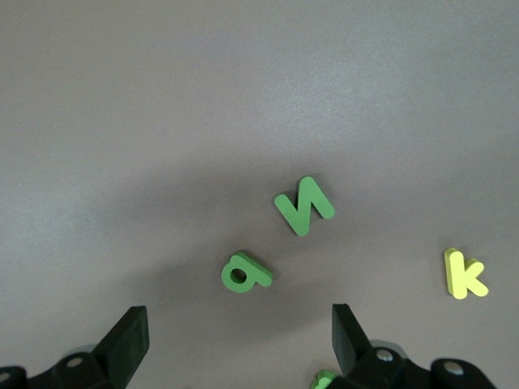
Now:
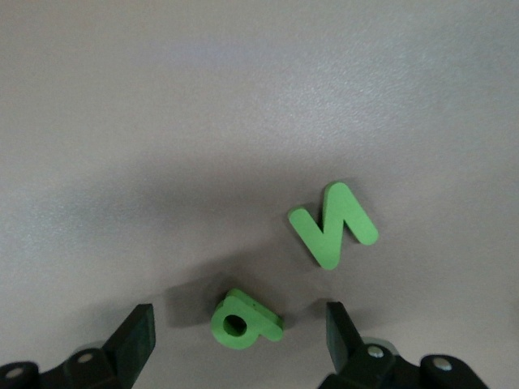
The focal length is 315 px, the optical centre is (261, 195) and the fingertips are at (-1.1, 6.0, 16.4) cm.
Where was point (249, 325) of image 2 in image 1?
[248, 276]
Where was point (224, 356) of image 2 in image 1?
[231, 299]
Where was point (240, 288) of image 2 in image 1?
[241, 249]
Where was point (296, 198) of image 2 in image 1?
[279, 188]
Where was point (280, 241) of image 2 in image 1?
[269, 218]
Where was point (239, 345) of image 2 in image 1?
[242, 290]
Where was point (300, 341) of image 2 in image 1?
[284, 287]
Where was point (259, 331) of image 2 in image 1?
[255, 280]
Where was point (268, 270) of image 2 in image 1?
[261, 237]
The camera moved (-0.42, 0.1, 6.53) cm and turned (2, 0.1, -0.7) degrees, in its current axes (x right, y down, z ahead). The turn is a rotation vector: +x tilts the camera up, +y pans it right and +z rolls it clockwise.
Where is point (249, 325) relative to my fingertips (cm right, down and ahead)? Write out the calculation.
In image 1: (248, 276)
Lens distortion: small
Corrected for the turn = (248, 276) rotated by (-2, -0.1, 0.7) degrees = (246, 288)
Parallax in y = 288 − 325 = -37 px
Pixels from centre = 288 − 195 = 93 px
Depth = (focal length × move down − pixels from centre × move ahead) / parallax = (315 × 0.1 − 93 × 6.53) / (-37) = (31.5 − 607.29) / (-37) = -575.79 / (-37) = 15.6 cm
Right of the camera = (x − centre x) × depth / focal length = (249 − 261) × 15.6 / 315 = -0.6 cm
Down from the camera = (y − centre y) × depth / focal length = (325 − 195) × 15.6 / 315 = 6.4 cm
From the fingertips = (right, down, depth) − fingertips = (-0.6, 6.4, 15.6) − (-1.1, 6.0, 16.4) = (0.5, 0.4, -0.8) cm
Would the fingertips close on that exact spot? yes
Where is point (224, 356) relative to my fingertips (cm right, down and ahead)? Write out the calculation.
In image 1: (231, 299)
Lens distortion: small
Corrected for the turn = (231, 299) rotated by (-2, -0.1, 0.7) degrees = (229, 311)
Parallax in y = 311 − 356 = -45 px
Pixels from centre = 311 − 195 = 116 px
Depth = (focal length × move down − pixels from centre × move ahead) / parallax = (315 × 0.1 − 116 × 6.53) / (-45) = (31.5 − 757.48) / (-45) = -725.98 / (-45) = 16.1 cm
Right of the camera = (x − centre x) × depth / focal length = (224 − 261) × 16.1 / 315 = -1.9 cm
Down from the camera = (y − centre y) × depth / focal length = (356 − 195) × 16.1 / 315 = 8.2 cm
From the fingertips = (right, down, depth) − fingertips = (-1.9, 8.2, 16.1) − (-1.1, 6.0, 16.4) = (-0.8, 2.2, -0.3) cm
Would the fingertips close on that exact spot? no
